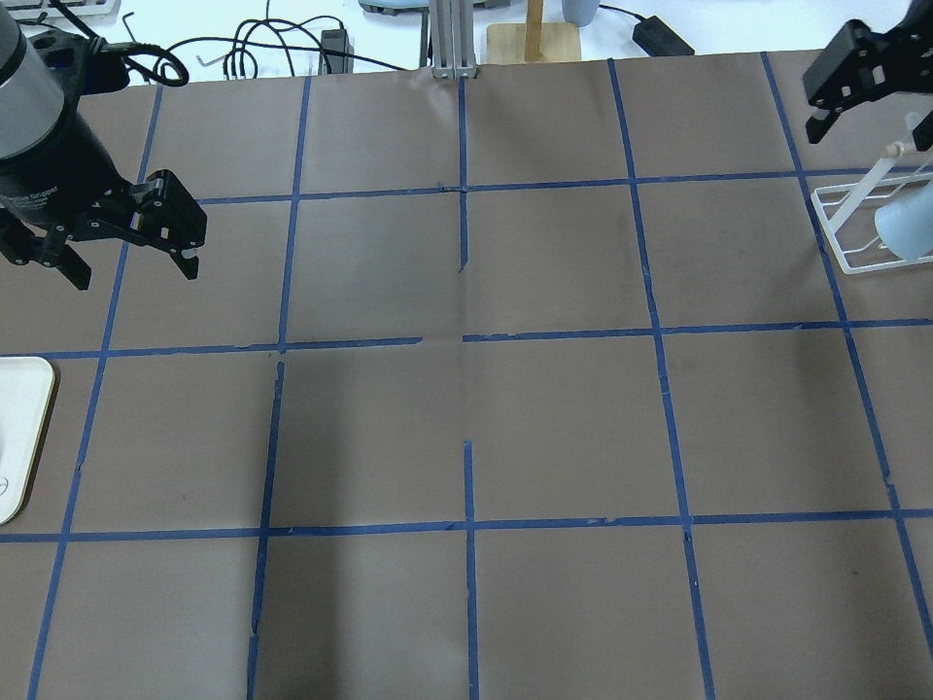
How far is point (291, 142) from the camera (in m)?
1.038
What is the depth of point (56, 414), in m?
0.870
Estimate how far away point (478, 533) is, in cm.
77.7
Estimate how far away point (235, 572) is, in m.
0.776
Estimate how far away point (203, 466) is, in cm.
83.1
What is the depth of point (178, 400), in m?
0.870
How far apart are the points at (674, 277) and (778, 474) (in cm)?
28.0
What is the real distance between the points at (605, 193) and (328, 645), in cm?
68.5
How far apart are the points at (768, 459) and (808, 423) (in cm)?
7.0
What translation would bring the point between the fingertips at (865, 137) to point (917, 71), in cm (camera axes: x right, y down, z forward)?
-1.7, -1.9, -8.9
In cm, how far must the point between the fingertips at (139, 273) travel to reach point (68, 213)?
12.5
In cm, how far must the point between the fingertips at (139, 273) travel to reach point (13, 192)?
14.9
